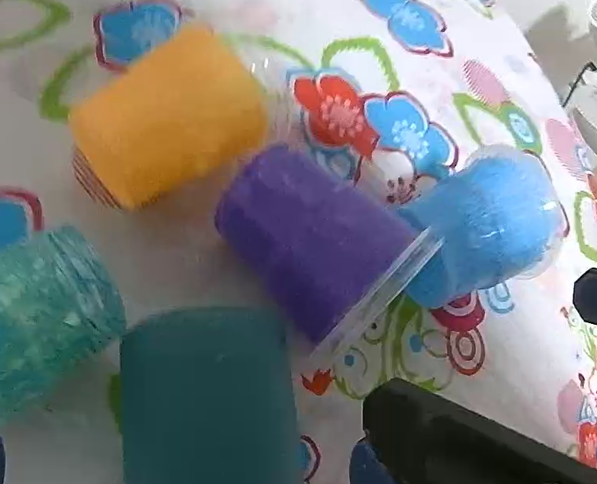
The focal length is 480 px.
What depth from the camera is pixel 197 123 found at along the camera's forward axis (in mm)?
193

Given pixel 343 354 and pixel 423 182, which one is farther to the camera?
pixel 423 182

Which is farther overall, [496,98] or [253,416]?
[496,98]

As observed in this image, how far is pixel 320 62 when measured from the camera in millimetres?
311

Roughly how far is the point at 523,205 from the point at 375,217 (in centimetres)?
9.3

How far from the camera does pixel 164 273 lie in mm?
215

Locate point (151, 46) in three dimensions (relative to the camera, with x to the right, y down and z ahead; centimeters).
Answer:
(-8.3, -12.2, 26.9)

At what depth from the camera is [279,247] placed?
0.189m

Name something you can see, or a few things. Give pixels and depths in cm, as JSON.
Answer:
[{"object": "orange cup", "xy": [169, 121], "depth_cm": 18.7}, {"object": "glittery teal cup", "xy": [11, 319], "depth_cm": 13.0}, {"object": "blue cup", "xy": [483, 232], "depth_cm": 22.1}, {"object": "purple cup", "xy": [311, 241], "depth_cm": 18.4}, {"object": "dark teal cup", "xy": [209, 460], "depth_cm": 14.0}]

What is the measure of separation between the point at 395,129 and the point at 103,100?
191 mm

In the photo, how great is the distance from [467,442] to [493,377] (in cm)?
21.5

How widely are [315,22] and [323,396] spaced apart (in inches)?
10.13

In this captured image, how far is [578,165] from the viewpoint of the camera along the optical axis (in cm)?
39.1

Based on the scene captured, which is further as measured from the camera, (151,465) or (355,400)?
(355,400)

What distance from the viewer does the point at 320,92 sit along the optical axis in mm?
298

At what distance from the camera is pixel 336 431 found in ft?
0.706

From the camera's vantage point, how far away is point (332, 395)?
22.1 cm

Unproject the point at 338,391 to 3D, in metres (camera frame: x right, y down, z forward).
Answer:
(0.021, 0.070, 0.223)
